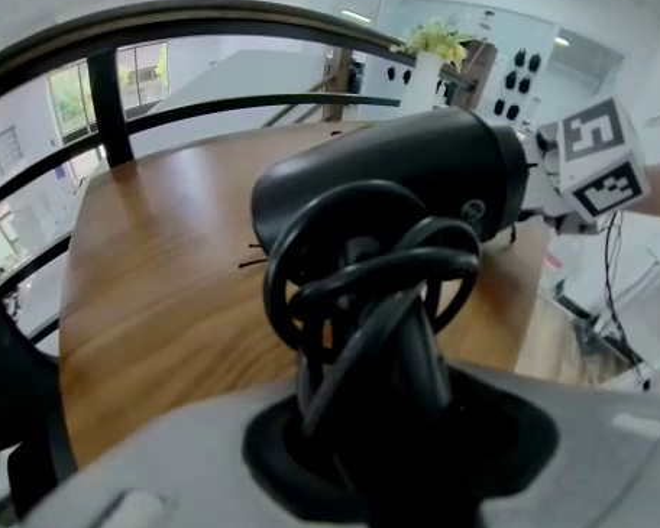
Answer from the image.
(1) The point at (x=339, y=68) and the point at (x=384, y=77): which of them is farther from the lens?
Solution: The point at (x=384, y=77).
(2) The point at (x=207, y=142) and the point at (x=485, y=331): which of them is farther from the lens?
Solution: The point at (x=207, y=142).
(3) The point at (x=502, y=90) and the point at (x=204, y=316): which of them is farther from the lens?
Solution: The point at (x=502, y=90).
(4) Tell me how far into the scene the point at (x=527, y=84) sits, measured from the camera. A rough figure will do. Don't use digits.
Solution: One hundred fifty-three centimetres.
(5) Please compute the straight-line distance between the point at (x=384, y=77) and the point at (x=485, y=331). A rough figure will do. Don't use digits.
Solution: Four hundred twenty-eight centimetres.
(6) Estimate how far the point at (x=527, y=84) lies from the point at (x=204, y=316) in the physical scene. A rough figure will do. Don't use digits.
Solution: Three hundred seventy-one centimetres.
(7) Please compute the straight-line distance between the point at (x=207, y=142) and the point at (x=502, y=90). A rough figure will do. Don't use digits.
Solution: Three hundred fifty-three centimetres.
